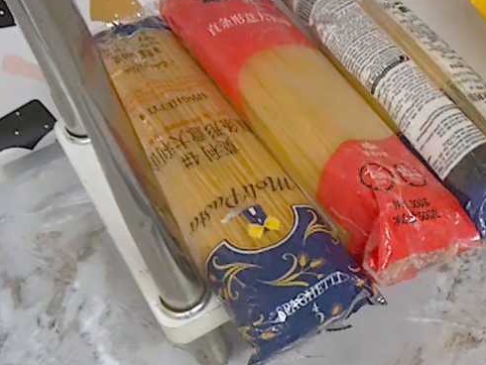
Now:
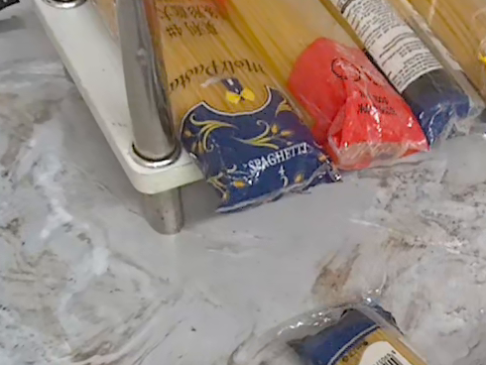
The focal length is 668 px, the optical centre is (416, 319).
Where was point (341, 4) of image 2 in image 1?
[370, 84]
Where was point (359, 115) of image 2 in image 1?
[396, 228]
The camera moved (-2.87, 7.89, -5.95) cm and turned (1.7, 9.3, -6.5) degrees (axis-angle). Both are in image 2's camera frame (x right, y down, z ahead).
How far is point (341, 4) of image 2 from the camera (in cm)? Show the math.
Same point in image 1: (370, 84)
Lens distortion: small, but non-square pixels can throw off triangulation
Estimated depth ≈ 49.1 cm
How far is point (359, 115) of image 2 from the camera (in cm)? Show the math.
Same point in image 1: (396, 228)
Lens distortion: small, but non-square pixels can throw off triangulation
Estimated depth ≈ 41.5 cm
